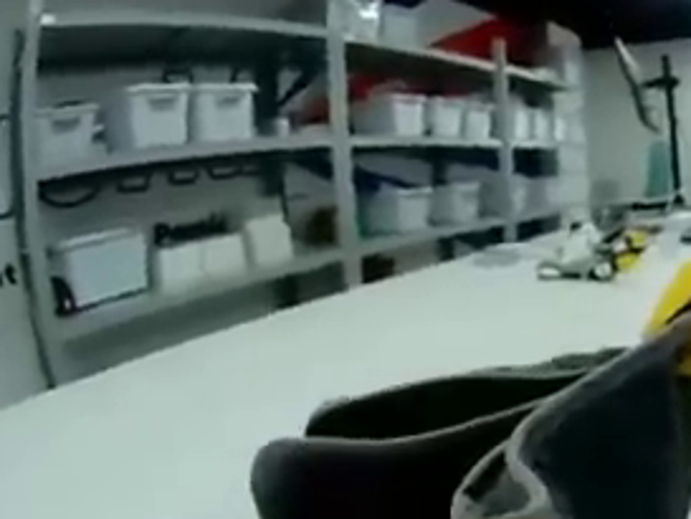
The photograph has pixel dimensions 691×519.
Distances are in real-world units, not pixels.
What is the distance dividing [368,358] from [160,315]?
215.7 cm

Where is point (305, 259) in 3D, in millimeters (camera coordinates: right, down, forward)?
(-197, -3, 2591)

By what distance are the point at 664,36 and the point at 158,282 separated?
5.520m

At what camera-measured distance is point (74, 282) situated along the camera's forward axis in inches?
79.74

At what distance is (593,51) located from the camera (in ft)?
17.566

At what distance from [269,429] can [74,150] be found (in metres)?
1.824

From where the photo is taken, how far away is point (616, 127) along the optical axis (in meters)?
5.246

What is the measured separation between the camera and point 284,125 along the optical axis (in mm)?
2697

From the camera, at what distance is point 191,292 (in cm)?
222.9

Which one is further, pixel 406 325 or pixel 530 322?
pixel 406 325

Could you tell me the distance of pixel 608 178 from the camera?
535.2 centimetres

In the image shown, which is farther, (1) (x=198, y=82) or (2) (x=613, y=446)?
(1) (x=198, y=82)

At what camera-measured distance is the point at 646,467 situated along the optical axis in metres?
0.152

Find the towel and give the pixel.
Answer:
(461,474)

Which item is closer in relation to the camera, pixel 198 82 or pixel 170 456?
pixel 170 456

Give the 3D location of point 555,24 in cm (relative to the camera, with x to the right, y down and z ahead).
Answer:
(193.6, -245.0, 478.4)

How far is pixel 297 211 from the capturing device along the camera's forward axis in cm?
322.5

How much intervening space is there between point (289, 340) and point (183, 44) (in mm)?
1986
